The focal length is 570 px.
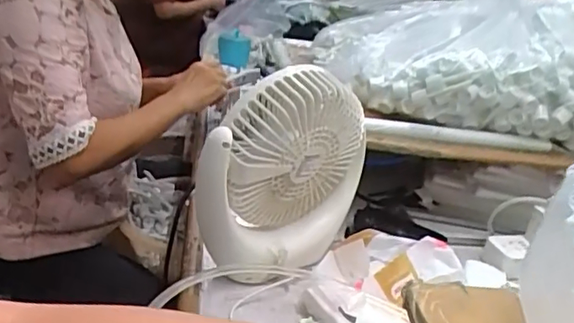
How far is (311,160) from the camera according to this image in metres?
0.566

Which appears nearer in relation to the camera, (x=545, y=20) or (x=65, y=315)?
(x=65, y=315)

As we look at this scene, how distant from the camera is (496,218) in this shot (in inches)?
28.40

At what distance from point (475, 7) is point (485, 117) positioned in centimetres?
25.7

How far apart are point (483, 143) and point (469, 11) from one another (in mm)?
283

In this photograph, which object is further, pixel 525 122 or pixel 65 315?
pixel 525 122

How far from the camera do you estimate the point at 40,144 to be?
0.741m

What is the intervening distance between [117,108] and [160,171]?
1.263 ft

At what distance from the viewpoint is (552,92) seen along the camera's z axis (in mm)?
706

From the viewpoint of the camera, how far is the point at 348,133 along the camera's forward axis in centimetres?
57.1

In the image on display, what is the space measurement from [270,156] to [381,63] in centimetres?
33.3

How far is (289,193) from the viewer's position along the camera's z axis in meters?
0.569

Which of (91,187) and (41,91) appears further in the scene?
(91,187)

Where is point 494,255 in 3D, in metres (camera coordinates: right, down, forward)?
(0.248, 0.112, 0.681)

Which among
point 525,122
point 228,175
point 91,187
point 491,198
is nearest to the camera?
point 228,175

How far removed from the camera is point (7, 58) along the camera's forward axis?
0.740m

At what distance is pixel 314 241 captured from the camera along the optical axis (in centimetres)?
62.8

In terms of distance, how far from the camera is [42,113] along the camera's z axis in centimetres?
73.1

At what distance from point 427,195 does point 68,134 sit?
0.509 m

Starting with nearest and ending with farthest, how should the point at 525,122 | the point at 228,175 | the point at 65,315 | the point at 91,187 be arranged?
the point at 65,315 < the point at 228,175 < the point at 525,122 < the point at 91,187

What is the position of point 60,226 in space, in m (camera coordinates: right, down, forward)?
(-0.362, 0.104, 0.907)

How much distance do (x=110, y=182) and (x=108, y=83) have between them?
169 millimetres

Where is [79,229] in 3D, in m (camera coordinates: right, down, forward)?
(-0.338, 0.110, 0.926)
